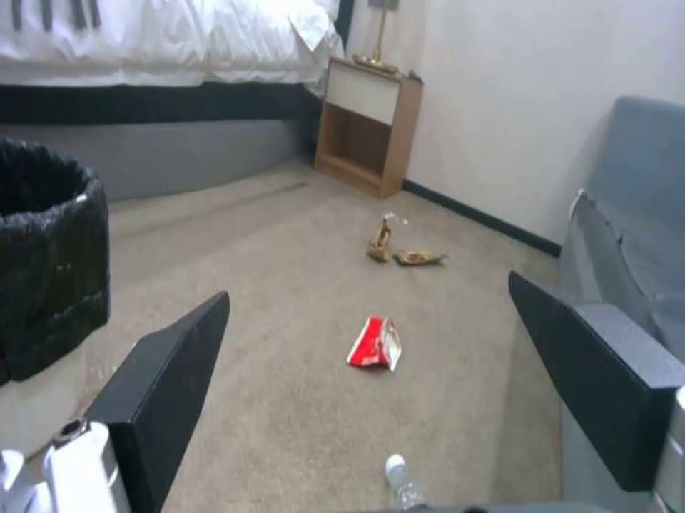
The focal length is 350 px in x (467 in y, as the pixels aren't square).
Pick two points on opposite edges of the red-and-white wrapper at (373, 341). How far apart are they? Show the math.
Actual size: about 10.6 cm
Opposite edges: (357, 339), (400, 345)
Apparent size = sqrt((400 - 357)^2 + (345 - 339)^2) = 43 px
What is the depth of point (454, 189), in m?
1.854
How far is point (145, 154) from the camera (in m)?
1.089
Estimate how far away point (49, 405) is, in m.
0.462
